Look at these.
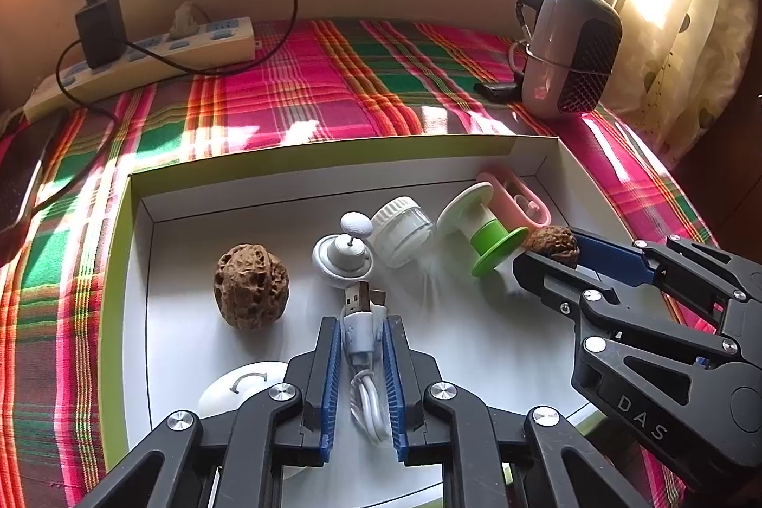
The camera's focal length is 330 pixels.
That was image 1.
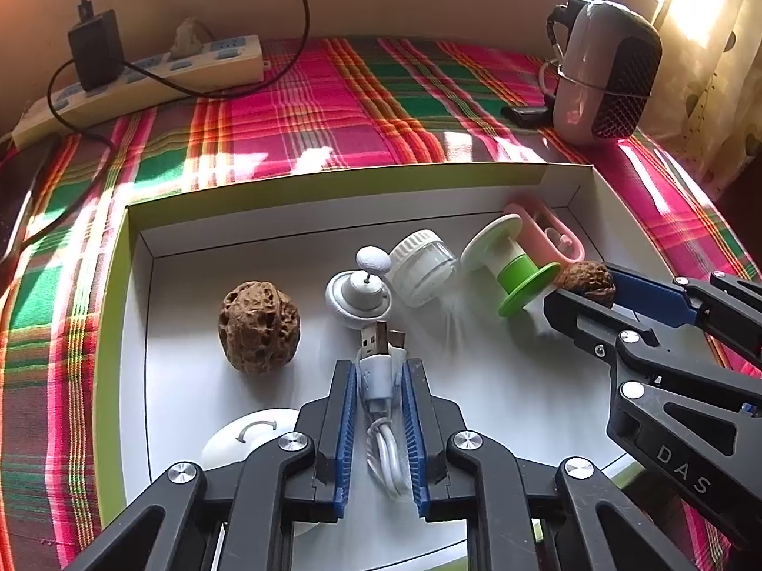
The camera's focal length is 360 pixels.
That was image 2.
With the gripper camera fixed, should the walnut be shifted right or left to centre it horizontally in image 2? right
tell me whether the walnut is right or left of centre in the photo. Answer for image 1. left
